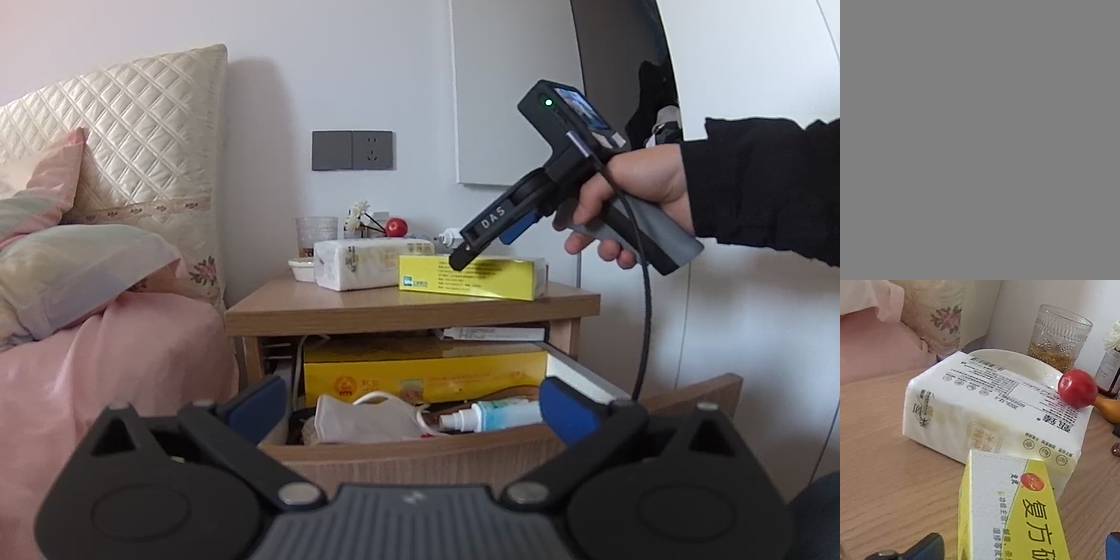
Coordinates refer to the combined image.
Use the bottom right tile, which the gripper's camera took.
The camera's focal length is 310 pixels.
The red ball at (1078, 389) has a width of 3.1 cm.
